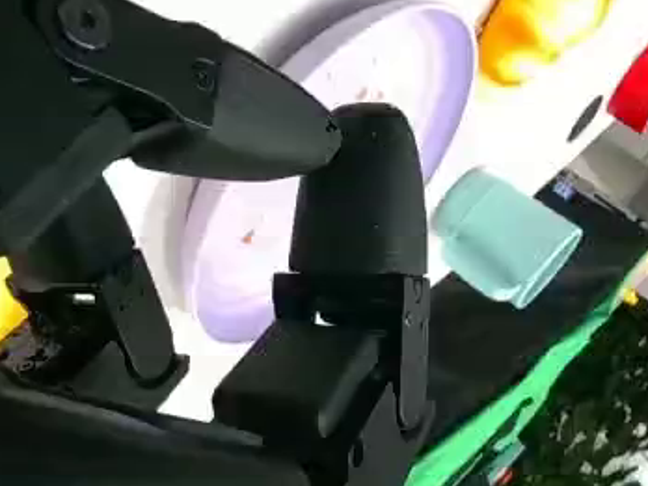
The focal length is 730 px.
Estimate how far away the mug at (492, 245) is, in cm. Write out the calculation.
Actual span ≈ 8.3 cm
Edges: (468, 282), (528, 195)
Span in pixels = √((528 - 468)² + (282 - 195)²) = 106 px
Distance = focal length · actual span / span in pixels = 730 · 8.3 / 106 = 57.2 cm
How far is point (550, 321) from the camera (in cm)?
107.1
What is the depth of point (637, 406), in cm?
404.1
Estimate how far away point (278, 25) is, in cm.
27.6
